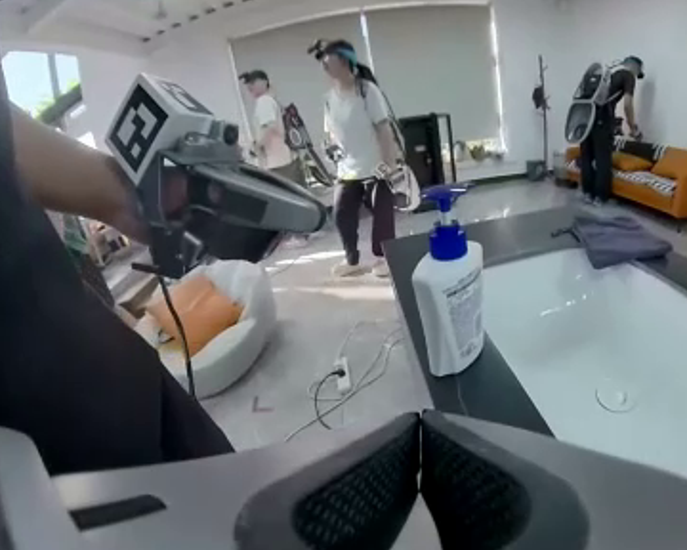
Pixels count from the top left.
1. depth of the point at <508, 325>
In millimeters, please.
~400mm.
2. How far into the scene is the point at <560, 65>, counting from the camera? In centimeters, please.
~251.0cm.
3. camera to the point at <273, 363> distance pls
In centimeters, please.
~153.2cm.
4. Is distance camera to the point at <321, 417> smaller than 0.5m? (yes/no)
No.
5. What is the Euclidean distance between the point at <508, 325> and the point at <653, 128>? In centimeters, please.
~341.5cm.
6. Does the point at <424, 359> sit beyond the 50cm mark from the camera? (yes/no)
No.
